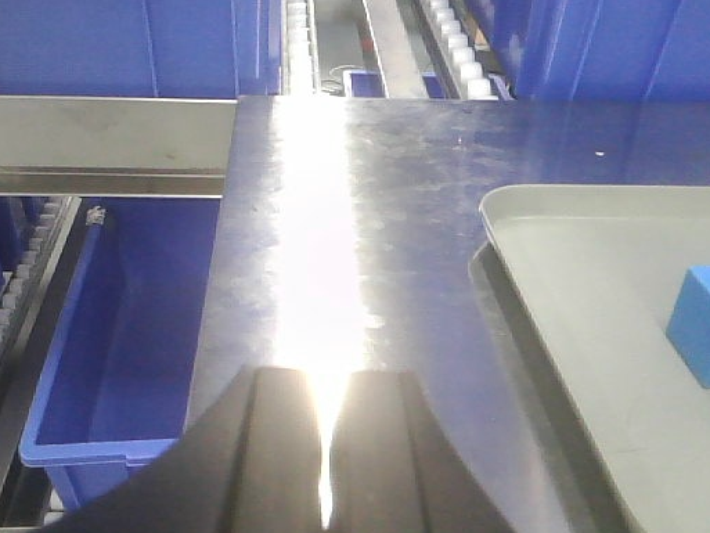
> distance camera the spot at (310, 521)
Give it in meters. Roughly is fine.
0.08
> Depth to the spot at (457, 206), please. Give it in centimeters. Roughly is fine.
41
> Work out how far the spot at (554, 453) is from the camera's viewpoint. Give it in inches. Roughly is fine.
10
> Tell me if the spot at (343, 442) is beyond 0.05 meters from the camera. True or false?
True
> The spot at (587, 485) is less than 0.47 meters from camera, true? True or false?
True
